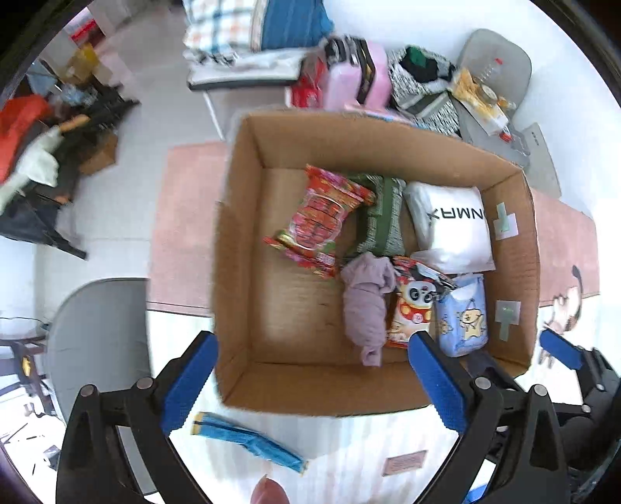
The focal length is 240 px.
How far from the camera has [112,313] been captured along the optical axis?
0.770 ft

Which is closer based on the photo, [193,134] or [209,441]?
[209,441]

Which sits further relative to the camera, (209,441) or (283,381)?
(209,441)

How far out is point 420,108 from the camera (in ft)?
2.26

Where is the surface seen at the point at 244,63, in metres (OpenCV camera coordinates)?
(-0.233, -0.689, 0.583)

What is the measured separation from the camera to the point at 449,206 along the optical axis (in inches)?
9.35

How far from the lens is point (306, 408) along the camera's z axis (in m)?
0.17

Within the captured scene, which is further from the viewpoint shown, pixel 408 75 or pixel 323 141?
pixel 408 75

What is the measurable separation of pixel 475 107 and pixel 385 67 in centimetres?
39.9

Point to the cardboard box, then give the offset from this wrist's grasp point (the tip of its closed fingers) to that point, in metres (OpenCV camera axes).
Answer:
[241, 240], offset (-0.069, -0.056, 0.095)

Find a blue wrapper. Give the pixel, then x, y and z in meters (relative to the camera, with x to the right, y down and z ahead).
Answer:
[248,440], at (-0.087, 0.242, 0.250)

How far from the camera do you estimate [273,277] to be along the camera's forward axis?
276mm

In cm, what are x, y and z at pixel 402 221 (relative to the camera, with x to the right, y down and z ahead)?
(11.8, -5.3, 29.2)

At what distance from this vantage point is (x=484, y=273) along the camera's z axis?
29.1 cm

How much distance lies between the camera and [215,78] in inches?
24.57

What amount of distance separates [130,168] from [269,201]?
1.35m

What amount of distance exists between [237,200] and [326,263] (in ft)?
0.37

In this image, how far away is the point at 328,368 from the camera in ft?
0.84

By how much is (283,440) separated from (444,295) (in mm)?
285
